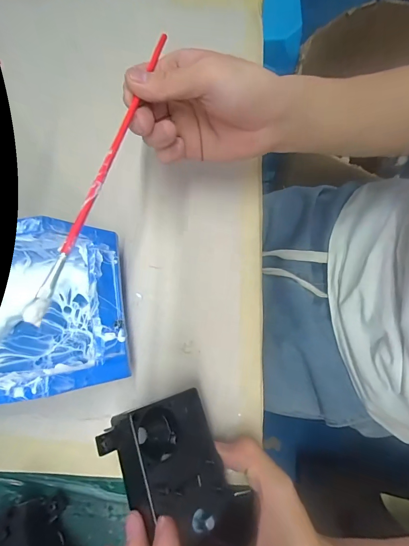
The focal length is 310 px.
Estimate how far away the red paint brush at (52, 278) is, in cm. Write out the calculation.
Edge pixels: (167, 36), (26, 321)
Actual span across the line of sight ≈ 20.9 cm
Span in pixels = √((167 − 26)² + (321 − 36)²) = 318 px
Distance from the camera = focal length × actual span ÷ span in pixels = 310 × 20.9 ÷ 318 = 20.4 cm
